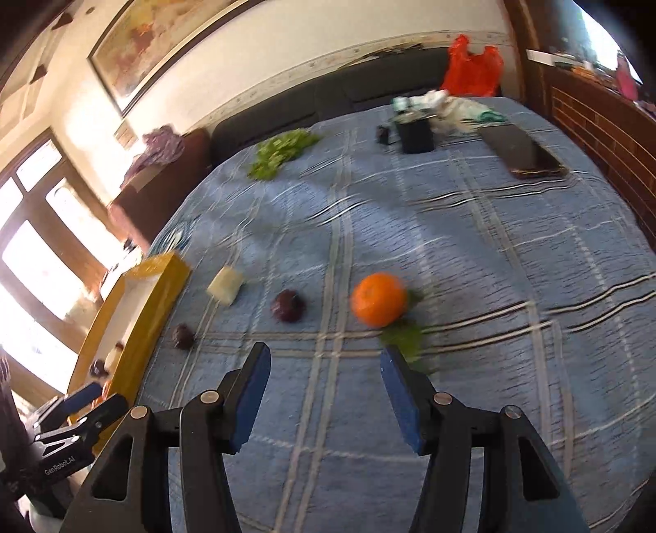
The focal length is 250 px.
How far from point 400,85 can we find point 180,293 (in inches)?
55.63

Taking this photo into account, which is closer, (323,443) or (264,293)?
(323,443)

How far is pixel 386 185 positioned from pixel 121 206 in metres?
1.443

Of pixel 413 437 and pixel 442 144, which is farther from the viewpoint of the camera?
pixel 442 144

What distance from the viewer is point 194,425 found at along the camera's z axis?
58 mm

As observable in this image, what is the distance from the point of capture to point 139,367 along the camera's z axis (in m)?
0.240

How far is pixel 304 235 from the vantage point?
282 mm

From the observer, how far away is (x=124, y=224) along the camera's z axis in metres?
1.111

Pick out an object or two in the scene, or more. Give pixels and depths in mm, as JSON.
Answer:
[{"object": "plum", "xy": [289, 305], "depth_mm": 202}]

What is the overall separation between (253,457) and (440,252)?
0.686 ft

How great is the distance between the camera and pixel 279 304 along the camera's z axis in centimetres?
20.6

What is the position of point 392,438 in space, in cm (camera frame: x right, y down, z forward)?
(4.1, 9.3, 12.6)

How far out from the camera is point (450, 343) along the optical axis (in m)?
0.148

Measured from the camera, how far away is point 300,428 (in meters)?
0.151

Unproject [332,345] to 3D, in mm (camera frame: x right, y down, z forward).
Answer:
(6, 47, 185)

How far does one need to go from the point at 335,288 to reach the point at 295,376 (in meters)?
0.081

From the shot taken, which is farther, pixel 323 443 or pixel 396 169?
pixel 396 169

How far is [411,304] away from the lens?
177 mm
